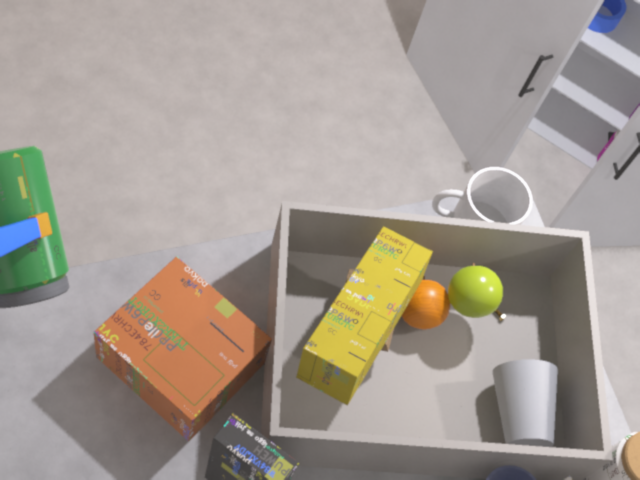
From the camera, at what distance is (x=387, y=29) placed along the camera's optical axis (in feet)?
9.09

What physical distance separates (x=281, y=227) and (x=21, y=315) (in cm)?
34.5

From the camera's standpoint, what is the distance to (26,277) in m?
1.00

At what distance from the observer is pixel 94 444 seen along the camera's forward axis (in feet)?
4.02

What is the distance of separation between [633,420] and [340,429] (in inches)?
50.98

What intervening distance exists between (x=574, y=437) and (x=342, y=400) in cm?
31.5

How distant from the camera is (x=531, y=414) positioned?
1248 mm

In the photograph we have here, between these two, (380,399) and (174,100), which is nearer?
(380,399)

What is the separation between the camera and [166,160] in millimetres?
2479

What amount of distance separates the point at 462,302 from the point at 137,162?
1.35m

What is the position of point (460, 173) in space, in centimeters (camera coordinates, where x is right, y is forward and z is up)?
(35.5, 259.3, 16.8)

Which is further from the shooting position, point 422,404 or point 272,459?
point 422,404

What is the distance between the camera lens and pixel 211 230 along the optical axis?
2.41 meters

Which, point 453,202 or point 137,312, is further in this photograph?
point 453,202

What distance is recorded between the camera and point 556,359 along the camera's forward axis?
4.488ft

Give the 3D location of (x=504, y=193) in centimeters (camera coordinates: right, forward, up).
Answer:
(25.6, 142.4, 6.5)

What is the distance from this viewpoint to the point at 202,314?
123.1cm
